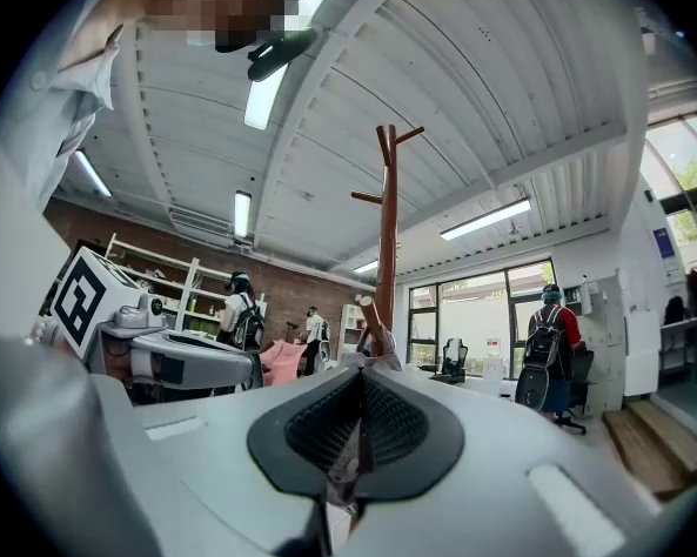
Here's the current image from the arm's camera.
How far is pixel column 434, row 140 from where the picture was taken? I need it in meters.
1.36 meters

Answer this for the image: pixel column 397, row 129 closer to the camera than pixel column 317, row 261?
yes

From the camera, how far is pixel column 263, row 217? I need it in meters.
2.70 meters

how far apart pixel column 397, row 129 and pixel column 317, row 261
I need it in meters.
3.57 meters

